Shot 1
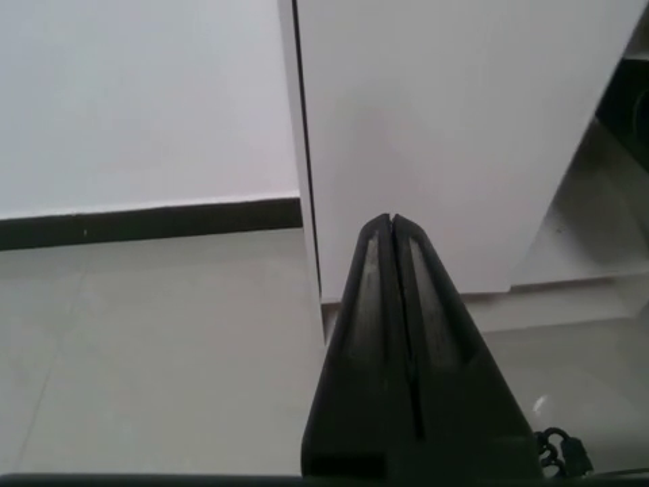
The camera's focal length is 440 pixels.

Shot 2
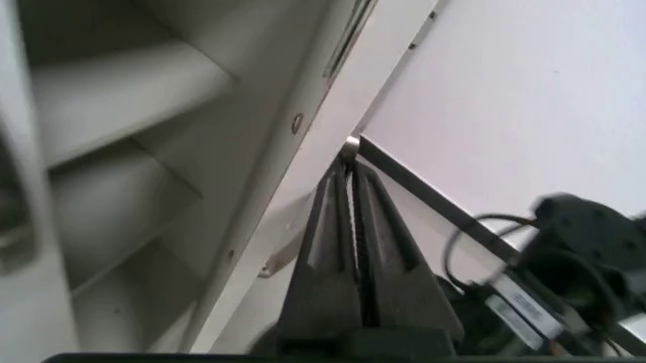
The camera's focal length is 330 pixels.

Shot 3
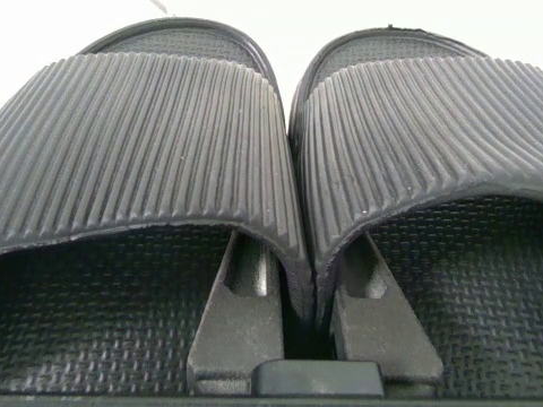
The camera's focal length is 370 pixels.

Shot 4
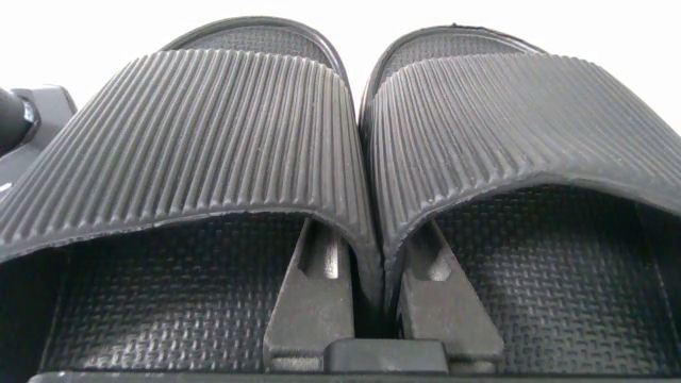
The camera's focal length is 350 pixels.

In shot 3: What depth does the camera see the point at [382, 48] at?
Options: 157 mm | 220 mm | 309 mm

157 mm

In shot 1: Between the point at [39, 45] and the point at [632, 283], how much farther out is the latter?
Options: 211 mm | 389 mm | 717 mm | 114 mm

114 mm

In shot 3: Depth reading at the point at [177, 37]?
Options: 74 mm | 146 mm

146 mm

